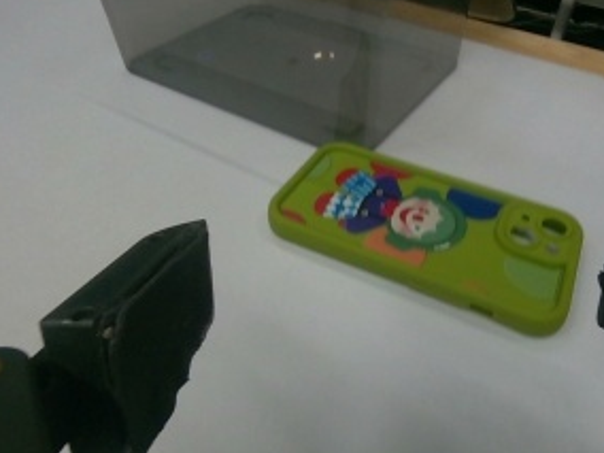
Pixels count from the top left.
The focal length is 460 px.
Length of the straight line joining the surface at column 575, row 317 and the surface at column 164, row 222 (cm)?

roughly 20.9 cm

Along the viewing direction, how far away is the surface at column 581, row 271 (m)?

roughly 0.213 m

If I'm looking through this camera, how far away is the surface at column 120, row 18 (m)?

roughly 0.337 m

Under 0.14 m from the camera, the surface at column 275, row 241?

no

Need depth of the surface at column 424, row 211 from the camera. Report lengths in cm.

roughly 23.4 cm

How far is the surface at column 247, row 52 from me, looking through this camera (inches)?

roughly 11.0 in

